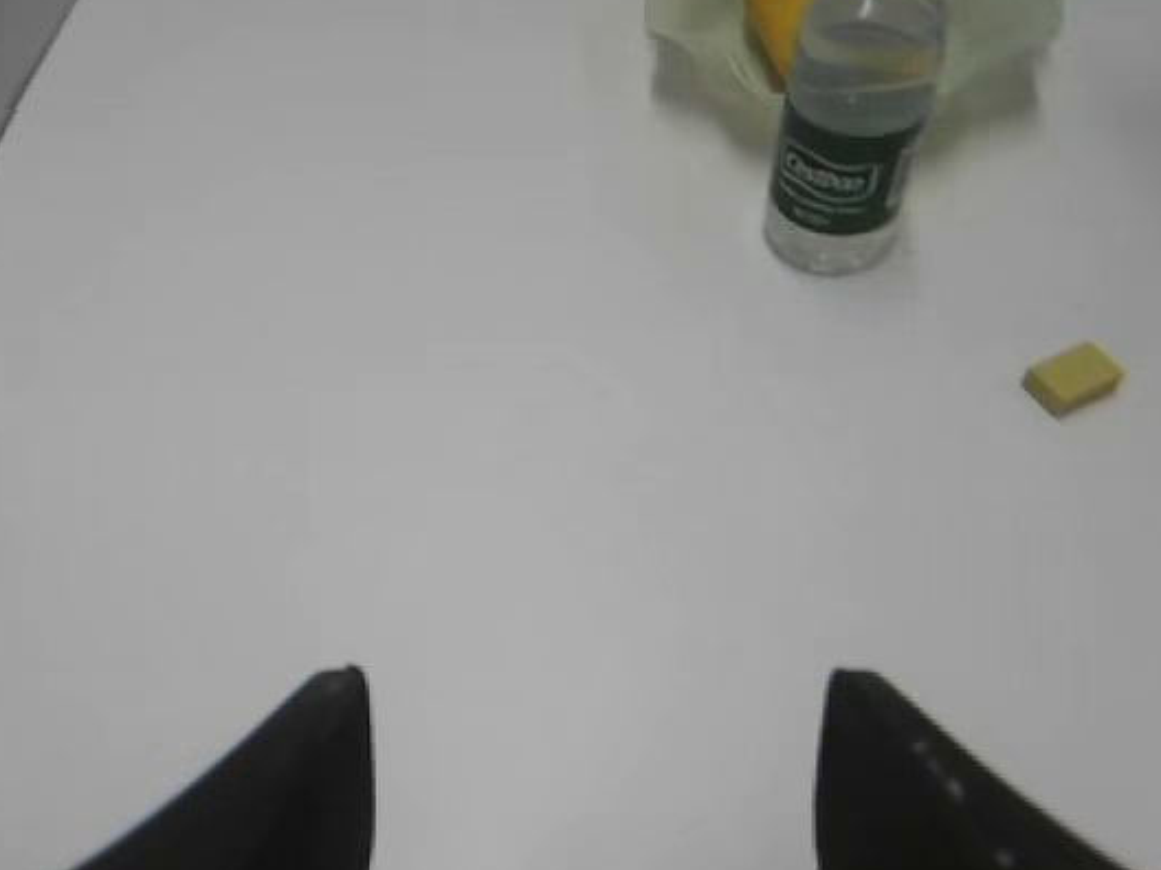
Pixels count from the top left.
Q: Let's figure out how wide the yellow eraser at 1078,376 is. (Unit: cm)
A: 2.2
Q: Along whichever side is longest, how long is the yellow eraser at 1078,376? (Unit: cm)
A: 3.3
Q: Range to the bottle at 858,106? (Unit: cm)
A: 41.5
